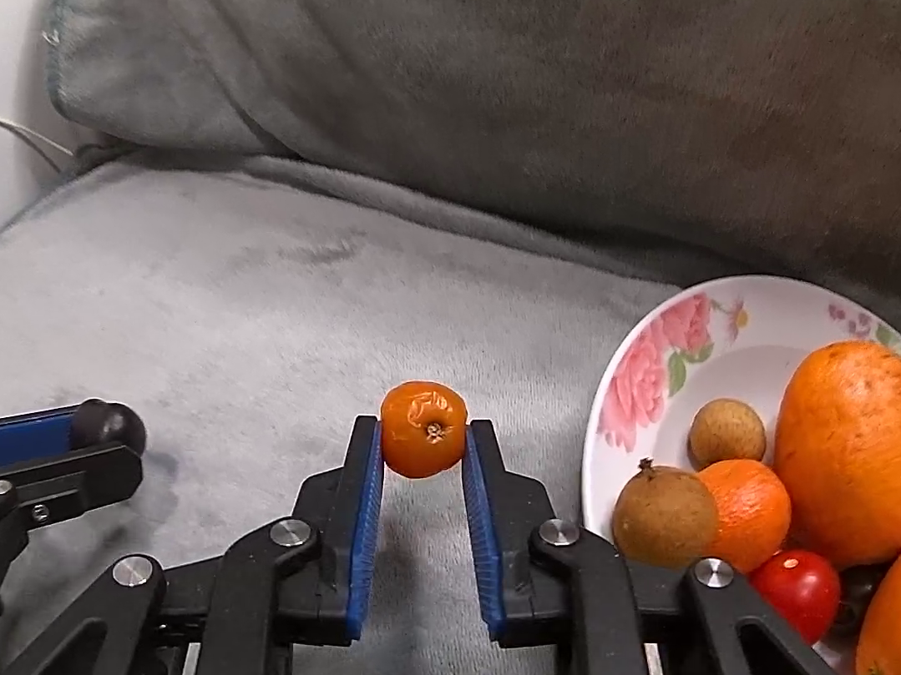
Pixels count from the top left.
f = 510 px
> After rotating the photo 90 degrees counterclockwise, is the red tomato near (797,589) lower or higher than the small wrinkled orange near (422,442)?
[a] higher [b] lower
a
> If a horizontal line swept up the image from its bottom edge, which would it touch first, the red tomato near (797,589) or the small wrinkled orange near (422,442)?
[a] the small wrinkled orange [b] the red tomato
b
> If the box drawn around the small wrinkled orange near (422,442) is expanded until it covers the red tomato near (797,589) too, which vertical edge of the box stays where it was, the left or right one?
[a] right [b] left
b
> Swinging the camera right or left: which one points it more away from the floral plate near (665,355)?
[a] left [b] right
a
